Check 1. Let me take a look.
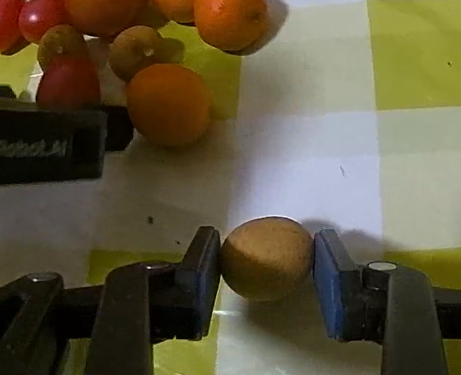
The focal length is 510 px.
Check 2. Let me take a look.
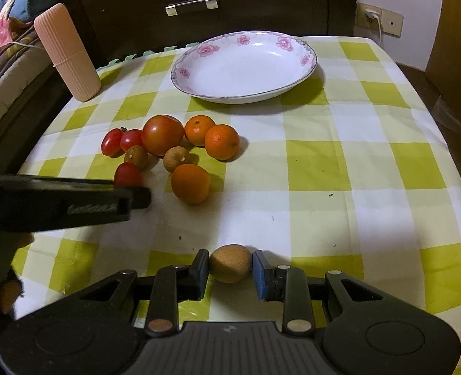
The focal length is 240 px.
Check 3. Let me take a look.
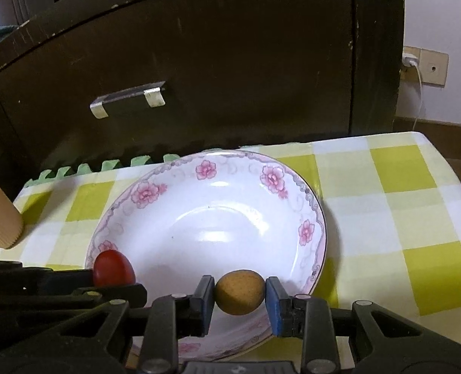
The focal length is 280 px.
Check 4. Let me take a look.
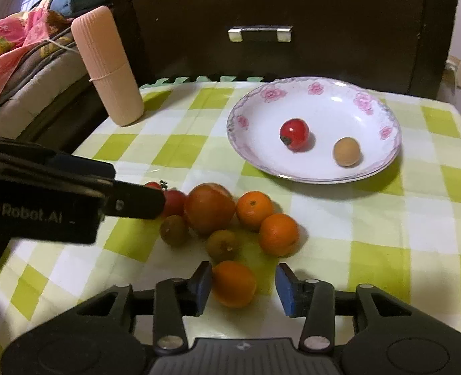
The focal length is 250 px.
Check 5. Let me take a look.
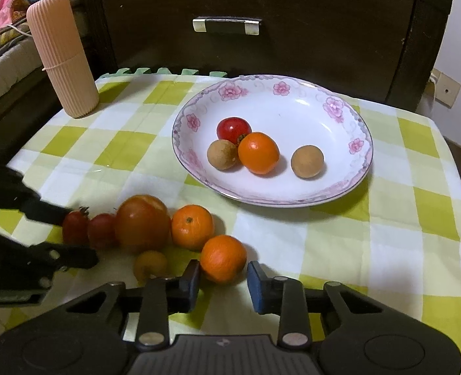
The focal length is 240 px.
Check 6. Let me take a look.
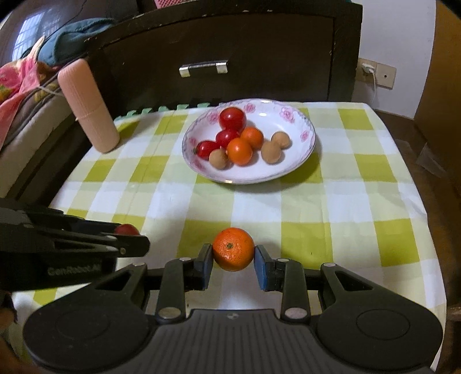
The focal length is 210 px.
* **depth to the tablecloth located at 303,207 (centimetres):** 24.0
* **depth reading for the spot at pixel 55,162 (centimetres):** 32.7
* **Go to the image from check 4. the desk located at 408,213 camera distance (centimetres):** 18.7
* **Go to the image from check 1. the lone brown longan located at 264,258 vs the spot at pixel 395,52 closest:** lone brown longan located at 264,258
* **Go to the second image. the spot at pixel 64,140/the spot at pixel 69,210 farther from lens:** spot at pixel 64,140
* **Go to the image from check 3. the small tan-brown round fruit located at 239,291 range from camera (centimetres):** 12.7
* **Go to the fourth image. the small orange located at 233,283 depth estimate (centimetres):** 12.9
